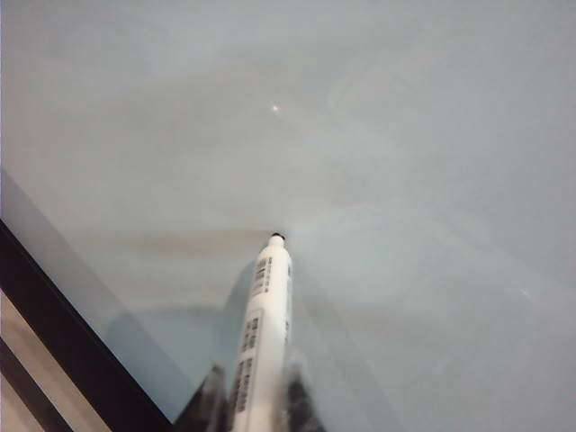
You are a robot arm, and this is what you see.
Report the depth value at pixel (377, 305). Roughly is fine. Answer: 0.18 meters
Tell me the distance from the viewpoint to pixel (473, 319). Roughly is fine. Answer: 0.17 meters
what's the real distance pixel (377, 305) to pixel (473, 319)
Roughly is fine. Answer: 0.04 meters
